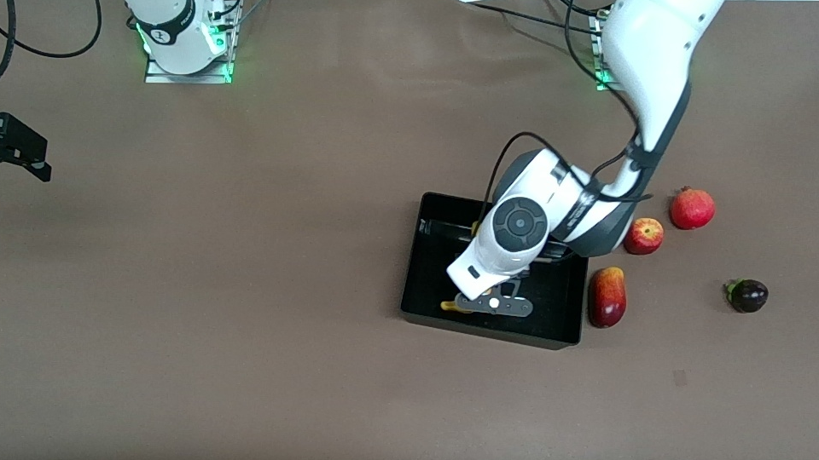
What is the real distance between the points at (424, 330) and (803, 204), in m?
0.838
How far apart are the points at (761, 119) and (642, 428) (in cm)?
74.3
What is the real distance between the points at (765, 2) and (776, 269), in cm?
67.8
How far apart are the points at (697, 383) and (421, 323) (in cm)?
53.0
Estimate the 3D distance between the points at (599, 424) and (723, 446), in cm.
22.4
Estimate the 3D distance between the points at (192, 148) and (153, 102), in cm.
15.6
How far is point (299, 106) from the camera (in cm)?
124.0
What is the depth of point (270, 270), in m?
1.117
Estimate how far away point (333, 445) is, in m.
1.008
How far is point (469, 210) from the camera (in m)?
1.090
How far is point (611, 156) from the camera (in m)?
1.197
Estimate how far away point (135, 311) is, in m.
1.089
